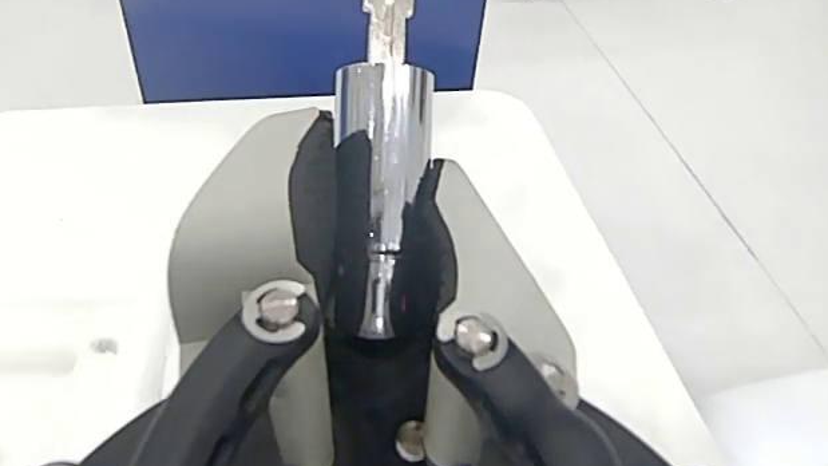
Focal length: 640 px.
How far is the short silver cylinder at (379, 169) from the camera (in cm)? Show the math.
Actual size ≈ 5.1 cm
Edges: (372, 338), (385, 64)
Apparent size = sqrt((385 - 372)^2 + (338 - 64)^2) = 274 px
Distance from the camera = focal length * actual size / apparent size = 640 * 5.1 / 274 = 11.9 cm
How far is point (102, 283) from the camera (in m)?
0.499
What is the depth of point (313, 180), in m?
0.114
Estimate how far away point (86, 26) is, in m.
2.022
